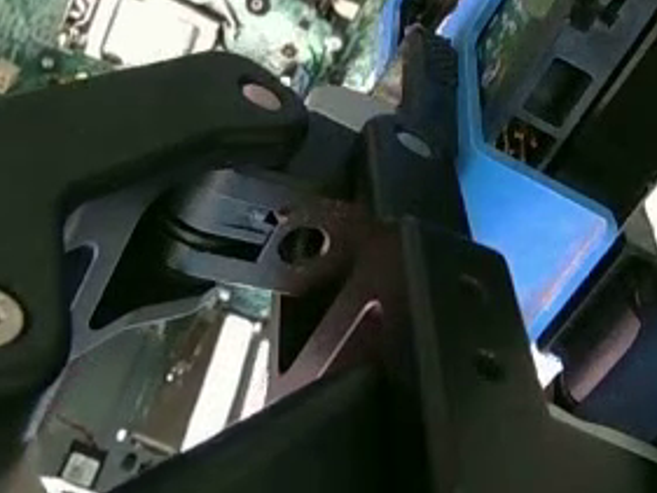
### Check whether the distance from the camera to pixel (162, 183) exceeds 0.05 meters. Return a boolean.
true

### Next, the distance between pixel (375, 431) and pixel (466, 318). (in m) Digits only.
0.014

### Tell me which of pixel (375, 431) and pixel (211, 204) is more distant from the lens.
pixel (211, 204)

